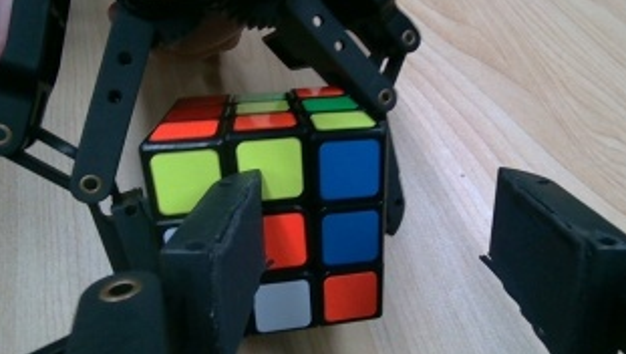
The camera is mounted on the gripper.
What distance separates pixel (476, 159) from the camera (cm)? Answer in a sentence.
Relative to the camera, pixel (476, 159) sits at a depth of 19.5 cm.
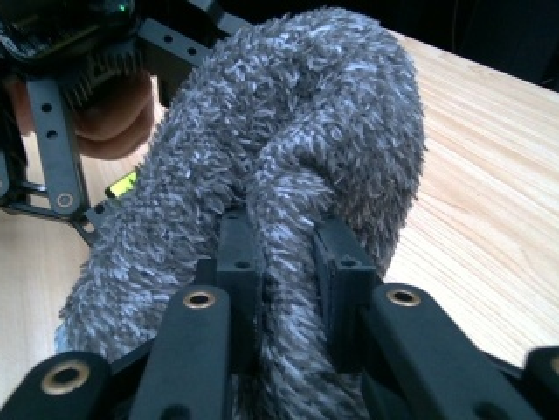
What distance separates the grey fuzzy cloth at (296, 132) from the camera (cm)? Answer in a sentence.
Relative to the camera, the grey fuzzy cloth at (296, 132) sits at a depth of 8.7 cm.
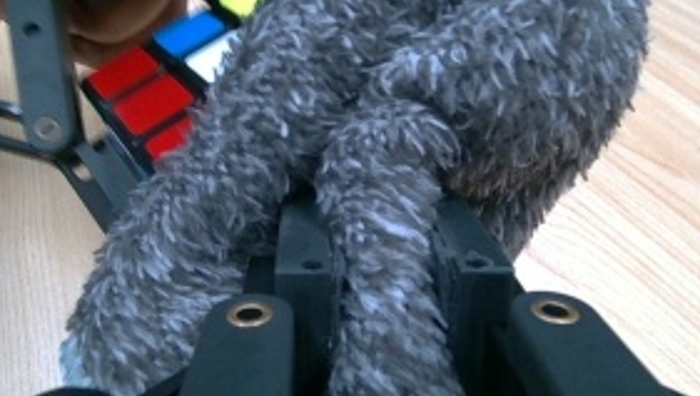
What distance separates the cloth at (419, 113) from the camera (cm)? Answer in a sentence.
Relative to the camera, the cloth at (419, 113) sits at a depth of 8.6 cm.
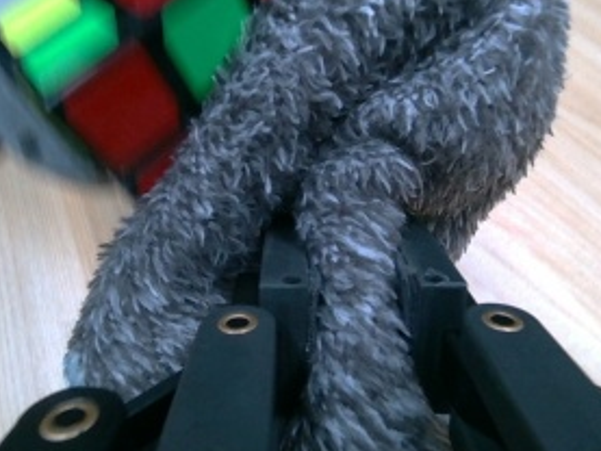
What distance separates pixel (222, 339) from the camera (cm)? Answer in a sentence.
Relative to the camera, pixel (222, 339) sits at a depth of 6.6 cm.
